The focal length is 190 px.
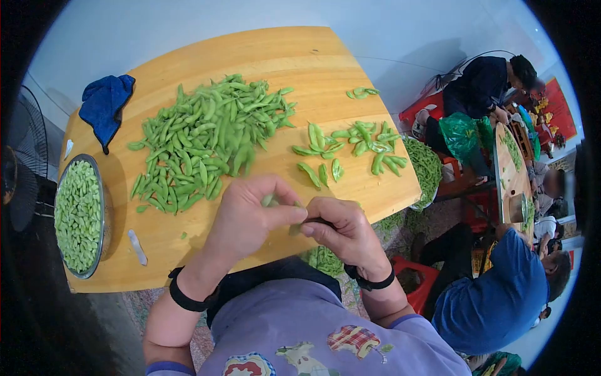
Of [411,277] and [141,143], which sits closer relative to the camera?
[141,143]

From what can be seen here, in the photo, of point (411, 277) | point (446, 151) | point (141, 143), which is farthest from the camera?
point (446, 151)

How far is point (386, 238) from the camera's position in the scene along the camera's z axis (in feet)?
3.70

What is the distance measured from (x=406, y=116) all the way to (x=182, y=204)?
167.9cm

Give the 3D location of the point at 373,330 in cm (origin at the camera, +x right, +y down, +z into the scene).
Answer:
(10.9, 20.4, 20.3)

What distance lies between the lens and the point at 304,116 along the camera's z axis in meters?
0.37

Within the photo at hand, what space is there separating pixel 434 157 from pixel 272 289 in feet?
3.56

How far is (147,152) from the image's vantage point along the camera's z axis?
0.996ft

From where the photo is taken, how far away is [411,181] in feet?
1.23

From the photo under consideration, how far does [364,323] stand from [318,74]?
0.51 meters

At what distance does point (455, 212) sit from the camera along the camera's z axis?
1.18 m

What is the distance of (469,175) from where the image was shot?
95.7 cm

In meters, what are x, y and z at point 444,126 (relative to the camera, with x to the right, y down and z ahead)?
(0.853, -0.354, 0.831)

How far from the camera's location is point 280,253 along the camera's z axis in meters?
0.30

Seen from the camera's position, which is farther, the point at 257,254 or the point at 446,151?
the point at 446,151

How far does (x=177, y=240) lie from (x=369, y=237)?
0.980 feet

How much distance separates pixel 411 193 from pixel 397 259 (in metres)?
0.90

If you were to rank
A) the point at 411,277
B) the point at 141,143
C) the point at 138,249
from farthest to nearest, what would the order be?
the point at 411,277, the point at 141,143, the point at 138,249

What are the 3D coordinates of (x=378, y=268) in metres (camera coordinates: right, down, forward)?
(0.106, 0.105, 0.217)

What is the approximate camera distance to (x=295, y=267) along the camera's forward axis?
18.44 inches

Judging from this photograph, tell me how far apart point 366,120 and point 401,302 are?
0.38 metres

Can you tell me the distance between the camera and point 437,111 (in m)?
1.20

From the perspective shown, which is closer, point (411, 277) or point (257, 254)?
point (257, 254)
